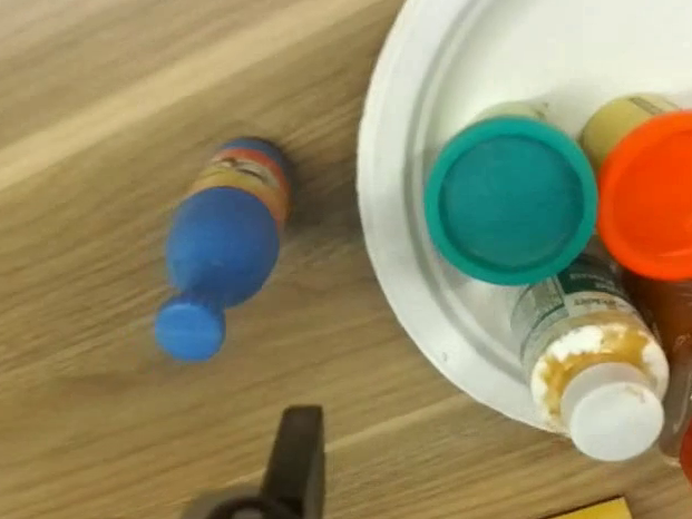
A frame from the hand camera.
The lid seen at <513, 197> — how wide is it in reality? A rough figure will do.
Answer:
5 centimeters
